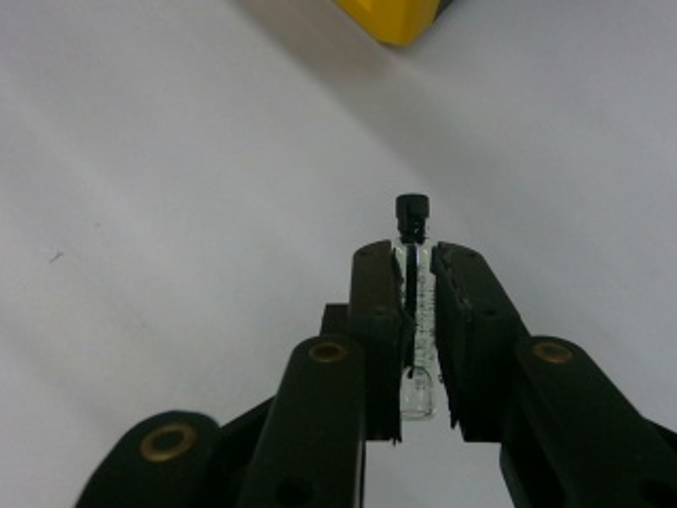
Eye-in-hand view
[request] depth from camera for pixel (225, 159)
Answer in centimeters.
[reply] 19 cm
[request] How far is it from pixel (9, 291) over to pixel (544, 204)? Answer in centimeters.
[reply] 21 cm
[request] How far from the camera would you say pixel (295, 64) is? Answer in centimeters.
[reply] 19 cm
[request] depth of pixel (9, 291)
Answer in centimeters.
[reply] 18 cm
